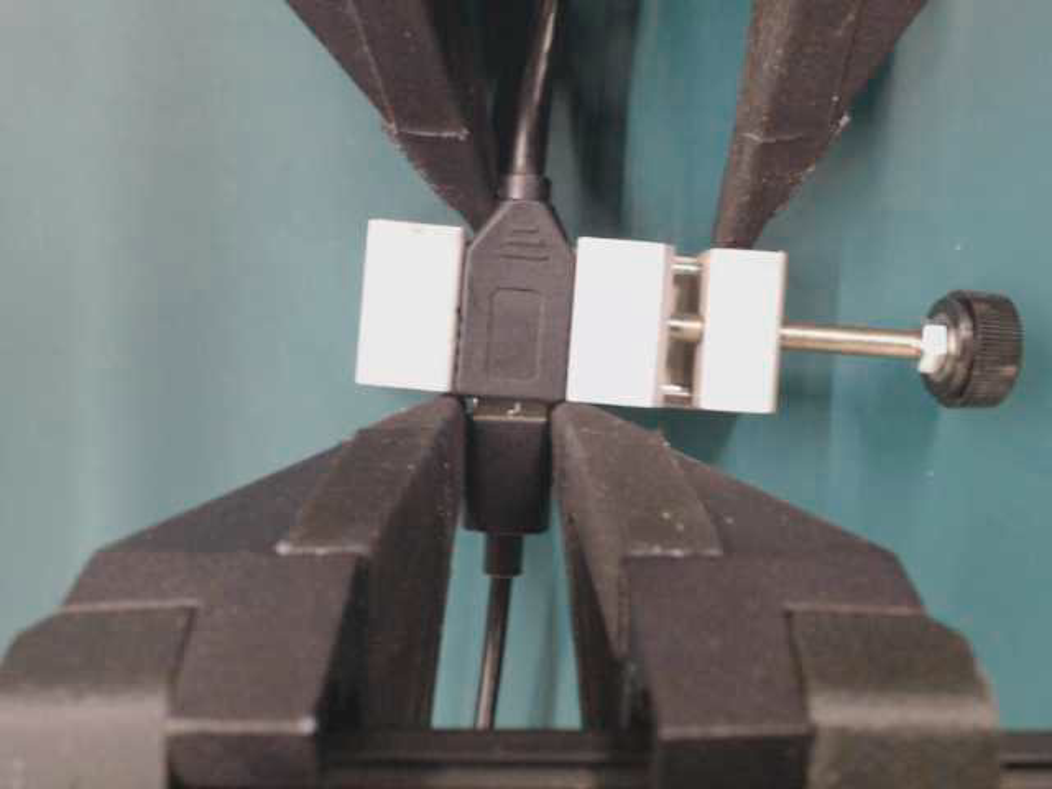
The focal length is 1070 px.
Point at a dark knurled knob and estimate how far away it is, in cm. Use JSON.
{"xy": [977, 377], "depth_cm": 14.7}
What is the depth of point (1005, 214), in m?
0.17
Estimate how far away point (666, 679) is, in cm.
7.1
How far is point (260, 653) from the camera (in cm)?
7.2
